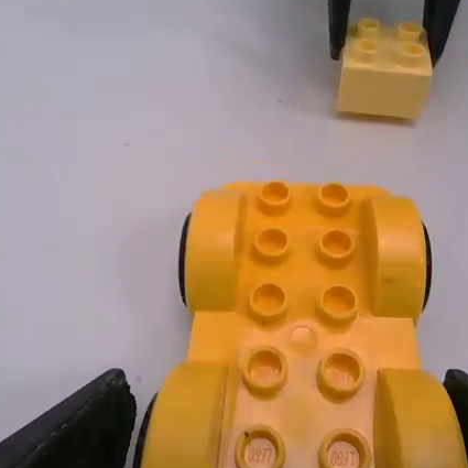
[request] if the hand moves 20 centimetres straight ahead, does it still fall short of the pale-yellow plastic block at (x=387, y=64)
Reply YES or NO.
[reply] NO
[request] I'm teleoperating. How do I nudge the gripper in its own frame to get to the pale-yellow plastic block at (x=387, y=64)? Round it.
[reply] Right by 0.04 metres; up by 0.06 metres; forward by 0.10 metres
